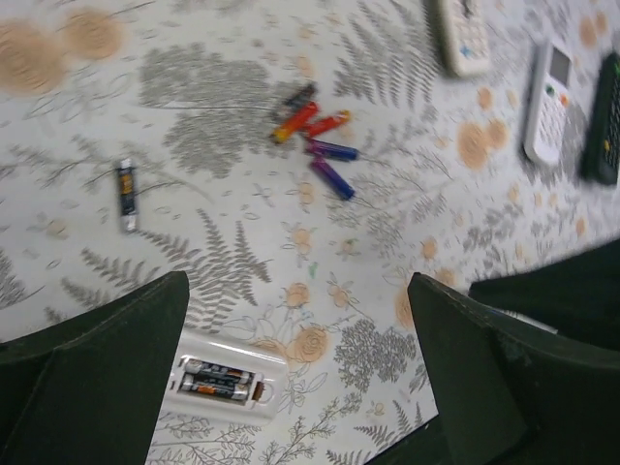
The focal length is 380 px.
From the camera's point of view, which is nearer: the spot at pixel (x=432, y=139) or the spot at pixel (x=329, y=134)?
the spot at pixel (x=329, y=134)
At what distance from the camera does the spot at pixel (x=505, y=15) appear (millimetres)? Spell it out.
four hundred four millimetres
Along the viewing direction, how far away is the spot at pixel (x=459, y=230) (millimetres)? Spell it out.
three hundred sixty-seven millimetres
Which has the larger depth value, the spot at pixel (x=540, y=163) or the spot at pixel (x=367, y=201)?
the spot at pixel (x=540, y=163)
